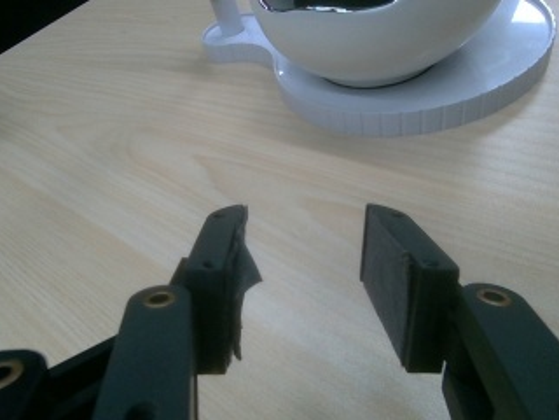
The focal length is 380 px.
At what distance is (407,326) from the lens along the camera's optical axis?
76 mm

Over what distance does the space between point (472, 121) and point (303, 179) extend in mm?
95

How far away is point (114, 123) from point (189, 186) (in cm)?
11.8

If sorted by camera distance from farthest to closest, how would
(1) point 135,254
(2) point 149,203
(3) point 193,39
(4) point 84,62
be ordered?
(4) point 84,62 > (3) point 193,39 > (2) point 149,203 > (1) point 135,254

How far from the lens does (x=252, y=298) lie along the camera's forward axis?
0.549 feet

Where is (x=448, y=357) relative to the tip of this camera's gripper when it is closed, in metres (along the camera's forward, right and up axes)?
(-0.039, 0.026, -0.022)

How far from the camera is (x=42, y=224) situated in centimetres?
23.6

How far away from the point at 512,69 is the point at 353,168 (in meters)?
0.10

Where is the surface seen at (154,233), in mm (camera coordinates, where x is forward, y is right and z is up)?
(207, -69, -13)

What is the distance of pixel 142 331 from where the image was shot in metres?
0.06

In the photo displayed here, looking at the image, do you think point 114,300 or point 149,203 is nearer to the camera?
point 114,300

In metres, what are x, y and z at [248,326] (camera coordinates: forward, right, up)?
(0.159, -0.013, -0.049)

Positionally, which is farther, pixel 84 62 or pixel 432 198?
pixel 84 62

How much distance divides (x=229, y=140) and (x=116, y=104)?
13.5cm

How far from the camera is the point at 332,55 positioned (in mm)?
186

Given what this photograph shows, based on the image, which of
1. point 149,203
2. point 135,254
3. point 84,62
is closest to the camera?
point 135,254

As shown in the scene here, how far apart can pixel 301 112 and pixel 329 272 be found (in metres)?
0.11

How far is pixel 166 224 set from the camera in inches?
8.24

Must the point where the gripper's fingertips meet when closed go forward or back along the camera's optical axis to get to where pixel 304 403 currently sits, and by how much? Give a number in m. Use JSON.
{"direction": "forward", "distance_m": 0.023}

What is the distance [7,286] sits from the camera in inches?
8.22

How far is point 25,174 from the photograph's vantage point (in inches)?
11.08

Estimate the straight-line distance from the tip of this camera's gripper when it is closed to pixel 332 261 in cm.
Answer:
6.2

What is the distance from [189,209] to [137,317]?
0.503 ft

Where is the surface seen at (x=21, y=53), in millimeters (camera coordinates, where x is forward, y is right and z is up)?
(469, -327, 198)

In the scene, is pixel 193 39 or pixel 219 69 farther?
pixel 193 39

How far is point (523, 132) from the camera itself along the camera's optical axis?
0.19 metres

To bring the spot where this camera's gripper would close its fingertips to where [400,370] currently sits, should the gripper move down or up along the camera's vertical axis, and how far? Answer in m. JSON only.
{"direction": "down", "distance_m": 0.050}
